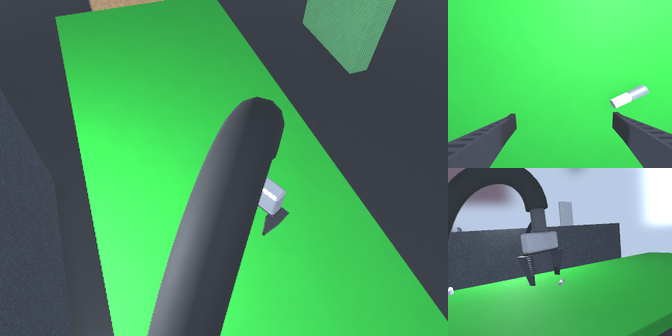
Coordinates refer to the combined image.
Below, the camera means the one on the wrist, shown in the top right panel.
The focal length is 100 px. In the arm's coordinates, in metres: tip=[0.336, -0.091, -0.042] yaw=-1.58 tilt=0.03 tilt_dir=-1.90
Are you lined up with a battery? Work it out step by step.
Battery: pixel (629, 96)
Spot straight below the gripper: (562, 106)
Error right in the image ≈ 0.093 m
Error up in the image ≈ 0.017 m
Image right, in the arm's axes = (cos(yaw), sin(yaw)) = (cos(-1.58), sin(-1.58)) = (-0.009, -1.000)
Image up, in the arm's axes = (-sin(yaw), cos(yaw)) = (1.000, -0.009)
Move = error right × image right + error up × image up = 0.093 × (-0.009, -1.000) + 0.017 × (1.000, -0.009) = (0.016, -0.093) m
New position = tip + move = (0.336, -0.091) + (0.016, -0.093) = (0.352, -0.184) m
Length of the move = √(0.016² + (-0.093)²) = 0.094 m
Lined up (within 0.02 m)? 0.094 ≥ 0.02, so no
